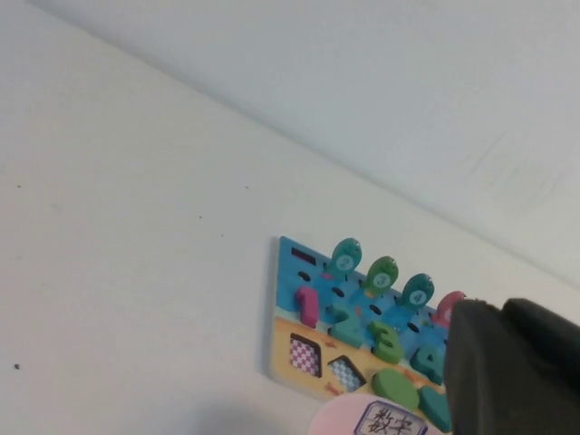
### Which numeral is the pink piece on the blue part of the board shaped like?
The number 1

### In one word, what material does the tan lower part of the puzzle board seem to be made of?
Wood

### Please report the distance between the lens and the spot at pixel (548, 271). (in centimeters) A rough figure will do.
Around 78 centimeters.

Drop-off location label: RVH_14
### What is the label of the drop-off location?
The drop-off location label is RVH_14.

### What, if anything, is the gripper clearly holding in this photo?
It isn't clearly holding anything.

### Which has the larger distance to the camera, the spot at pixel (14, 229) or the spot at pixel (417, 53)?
The spot at pixel (417, 53).

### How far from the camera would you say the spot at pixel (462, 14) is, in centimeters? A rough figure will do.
Around 61 centimeters.

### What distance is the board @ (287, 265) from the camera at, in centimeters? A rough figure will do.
Around 44 centimeters.

